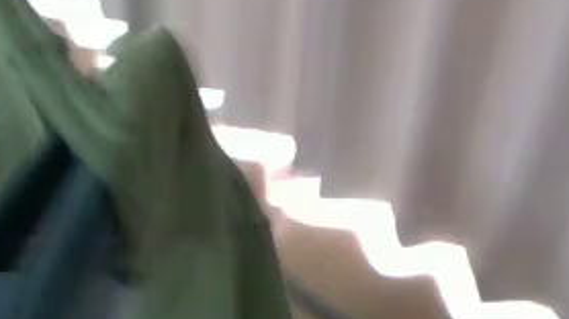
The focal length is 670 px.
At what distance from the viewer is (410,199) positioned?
3.715 feet

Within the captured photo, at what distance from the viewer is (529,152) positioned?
919mm

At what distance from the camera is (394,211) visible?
1.170 metres

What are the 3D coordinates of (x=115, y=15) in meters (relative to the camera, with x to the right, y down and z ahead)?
(-0.334, -0.293, 1.365)

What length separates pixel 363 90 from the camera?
3.403 ft

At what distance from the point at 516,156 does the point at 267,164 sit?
1.641ft

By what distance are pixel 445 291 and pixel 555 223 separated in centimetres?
23.7

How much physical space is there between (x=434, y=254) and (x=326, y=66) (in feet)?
1.258

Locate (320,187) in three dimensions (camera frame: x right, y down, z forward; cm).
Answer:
(7.3, 5.0, 125.2)

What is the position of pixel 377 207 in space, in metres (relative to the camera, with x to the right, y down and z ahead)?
(0.174, 0.086, 1.203)

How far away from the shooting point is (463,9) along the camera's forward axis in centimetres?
84.2

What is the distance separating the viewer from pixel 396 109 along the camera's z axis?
1031mm

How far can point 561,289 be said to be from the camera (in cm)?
103.8

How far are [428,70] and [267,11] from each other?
0.284 m

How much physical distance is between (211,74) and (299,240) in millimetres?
357

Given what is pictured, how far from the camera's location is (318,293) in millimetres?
1120

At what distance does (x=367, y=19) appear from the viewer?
0.948 meters
